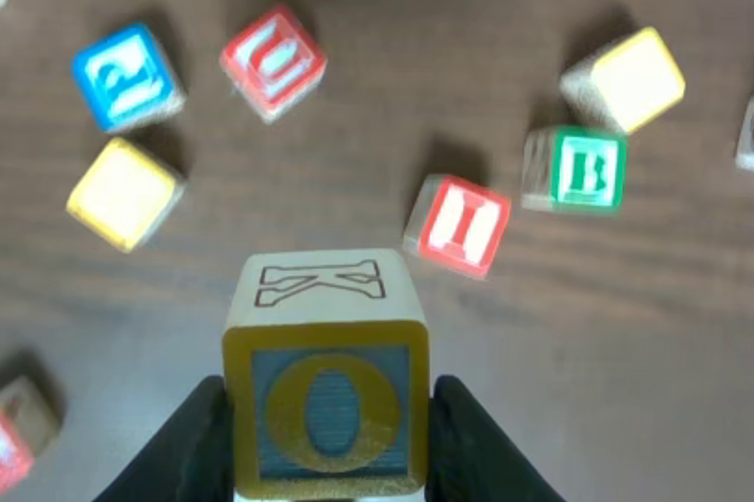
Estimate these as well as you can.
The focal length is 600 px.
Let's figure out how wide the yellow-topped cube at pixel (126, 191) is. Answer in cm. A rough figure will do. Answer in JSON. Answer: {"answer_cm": 3}
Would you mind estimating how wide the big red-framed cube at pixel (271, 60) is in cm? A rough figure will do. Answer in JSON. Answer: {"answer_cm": 3}
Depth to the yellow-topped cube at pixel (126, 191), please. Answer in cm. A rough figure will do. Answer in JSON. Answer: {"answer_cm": 23}
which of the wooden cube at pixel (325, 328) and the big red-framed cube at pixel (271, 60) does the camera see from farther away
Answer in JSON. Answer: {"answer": "big red-framed cube"}
